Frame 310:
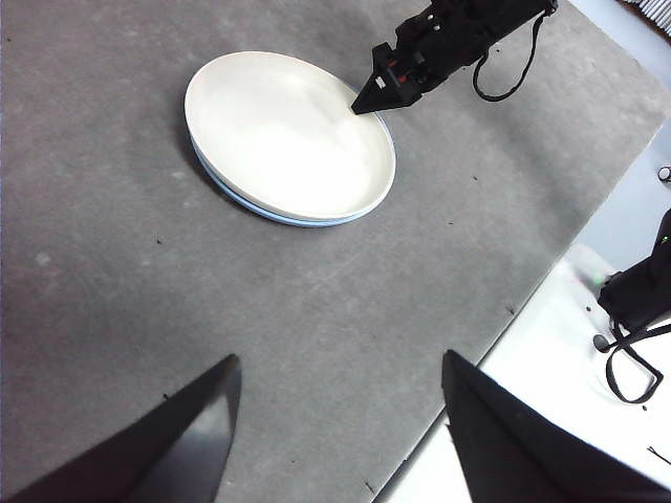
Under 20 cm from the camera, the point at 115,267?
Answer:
no
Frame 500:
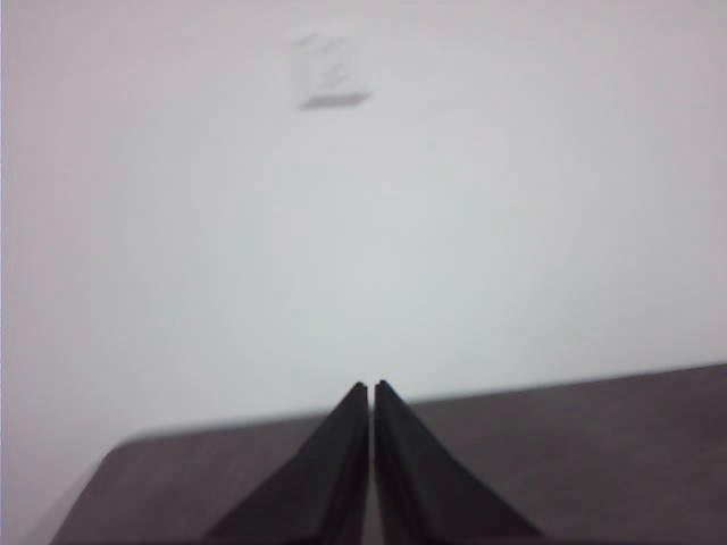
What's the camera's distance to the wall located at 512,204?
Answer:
The depth is 73.7 cm.
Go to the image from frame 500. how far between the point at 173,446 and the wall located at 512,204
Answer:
They're about 57.6 cm apart.
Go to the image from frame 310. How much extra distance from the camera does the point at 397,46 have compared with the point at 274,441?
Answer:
Roughly 12.7 cm.
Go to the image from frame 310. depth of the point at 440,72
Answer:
That's 46.2 cm.
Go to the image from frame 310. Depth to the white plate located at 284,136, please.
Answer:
Its depth is about 47.4 cm.
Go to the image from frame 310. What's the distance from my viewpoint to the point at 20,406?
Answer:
About 30.0 cm.
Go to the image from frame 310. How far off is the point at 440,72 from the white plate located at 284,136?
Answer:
I'd say 16.4 cm.
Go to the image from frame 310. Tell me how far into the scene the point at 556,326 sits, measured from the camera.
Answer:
Roughly 48.1 cm.
